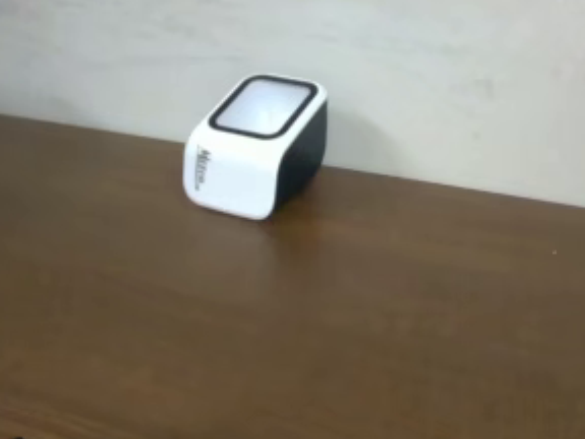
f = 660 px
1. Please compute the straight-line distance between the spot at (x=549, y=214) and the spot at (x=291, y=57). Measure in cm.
They're about 27.1 cm apart.
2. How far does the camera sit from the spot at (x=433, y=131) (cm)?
58.9 cm.
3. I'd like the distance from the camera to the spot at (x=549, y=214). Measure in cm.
I'd estimate 55.3 cm.
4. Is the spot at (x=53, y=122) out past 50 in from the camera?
no
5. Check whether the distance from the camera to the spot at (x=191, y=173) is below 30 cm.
no
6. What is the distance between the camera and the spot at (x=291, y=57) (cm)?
Maybe 61.6 cm.
